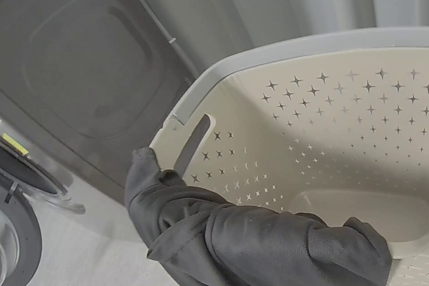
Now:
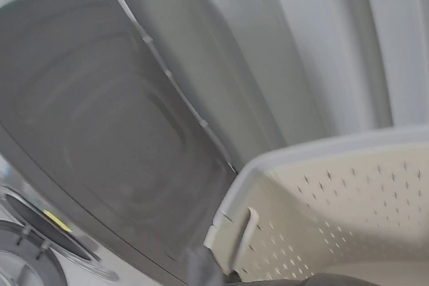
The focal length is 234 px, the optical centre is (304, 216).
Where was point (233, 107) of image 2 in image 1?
[206, 27]
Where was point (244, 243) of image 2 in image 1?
[199, 151]
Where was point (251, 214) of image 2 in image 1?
[209, 120]
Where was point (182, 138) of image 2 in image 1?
[148, 56]
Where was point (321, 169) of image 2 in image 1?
[288, 73]
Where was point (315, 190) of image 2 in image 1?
[283, 99]
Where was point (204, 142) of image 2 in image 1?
[172, 61]
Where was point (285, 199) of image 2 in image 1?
[251, 110]
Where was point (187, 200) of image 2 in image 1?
[151, 120]
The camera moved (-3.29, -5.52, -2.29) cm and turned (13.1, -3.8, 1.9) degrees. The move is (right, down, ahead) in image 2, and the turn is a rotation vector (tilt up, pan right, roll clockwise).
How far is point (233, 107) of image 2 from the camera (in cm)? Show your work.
Same point in image 1: (206, 27)
Lens distortion: too large to triangulate
Depth ≈ 66.1 cm
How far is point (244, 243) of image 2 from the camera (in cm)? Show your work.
Same point in image 1: (199, 151)
Lens distortion: too large to triangulate
Depth ≈ 36.2 cm
